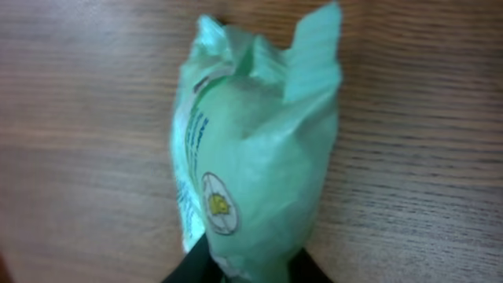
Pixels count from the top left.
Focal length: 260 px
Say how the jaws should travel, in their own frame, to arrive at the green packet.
2 millimetres to the right / 48 millimetres up / 16 millimetres back
